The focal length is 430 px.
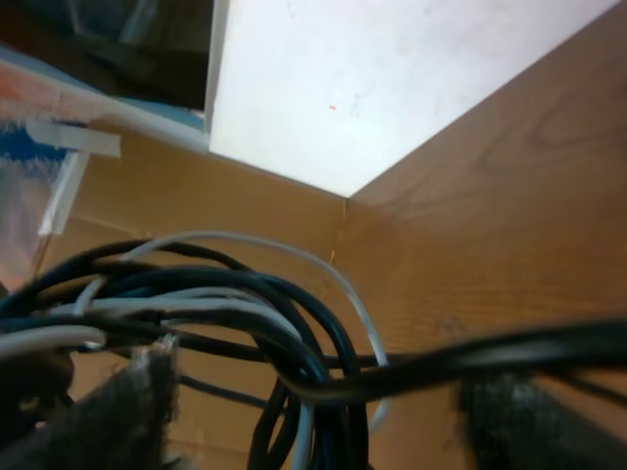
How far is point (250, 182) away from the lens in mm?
997

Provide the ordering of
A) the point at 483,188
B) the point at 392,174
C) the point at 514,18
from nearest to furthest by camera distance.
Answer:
1. the point at 514,18
2. the point at 483,188
3. the point at 392,174

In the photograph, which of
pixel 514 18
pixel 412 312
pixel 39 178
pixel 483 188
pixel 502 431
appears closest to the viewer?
pixel 502 431

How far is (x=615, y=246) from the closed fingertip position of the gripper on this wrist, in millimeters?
321

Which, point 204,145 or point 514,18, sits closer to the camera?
point 514,18

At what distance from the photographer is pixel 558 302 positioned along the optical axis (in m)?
0.354

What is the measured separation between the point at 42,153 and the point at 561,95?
94.1cm

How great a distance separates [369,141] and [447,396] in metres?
0.458

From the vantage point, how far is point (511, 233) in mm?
433

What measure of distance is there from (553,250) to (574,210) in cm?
3.7

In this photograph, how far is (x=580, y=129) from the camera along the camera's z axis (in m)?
0.386

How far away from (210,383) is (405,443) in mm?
507

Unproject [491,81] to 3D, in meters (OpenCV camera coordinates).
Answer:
(0.223, -0.192, 0.530)

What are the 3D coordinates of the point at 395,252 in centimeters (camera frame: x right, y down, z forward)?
(13.2, 2.9, 69.1)

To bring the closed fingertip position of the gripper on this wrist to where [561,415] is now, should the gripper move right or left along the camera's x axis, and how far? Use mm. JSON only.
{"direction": "right", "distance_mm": 38}

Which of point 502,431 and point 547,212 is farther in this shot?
point 547,212

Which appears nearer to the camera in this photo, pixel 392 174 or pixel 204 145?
pixel 392 174

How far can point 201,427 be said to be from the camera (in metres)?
0.870

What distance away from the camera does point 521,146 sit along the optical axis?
0.459 m

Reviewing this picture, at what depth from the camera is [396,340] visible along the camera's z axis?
598 mm

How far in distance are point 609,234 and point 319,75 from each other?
1.414 ft

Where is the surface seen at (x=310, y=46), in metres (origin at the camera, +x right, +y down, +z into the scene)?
(-0.004, -0.252, 0.563)

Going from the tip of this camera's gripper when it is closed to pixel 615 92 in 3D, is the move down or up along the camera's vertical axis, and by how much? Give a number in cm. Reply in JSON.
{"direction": "up", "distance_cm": 15.6}

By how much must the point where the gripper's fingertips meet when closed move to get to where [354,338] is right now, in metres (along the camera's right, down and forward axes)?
(0.073, 0.144, 0.638)

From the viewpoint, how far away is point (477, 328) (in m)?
0.441

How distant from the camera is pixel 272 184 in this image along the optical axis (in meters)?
1.010
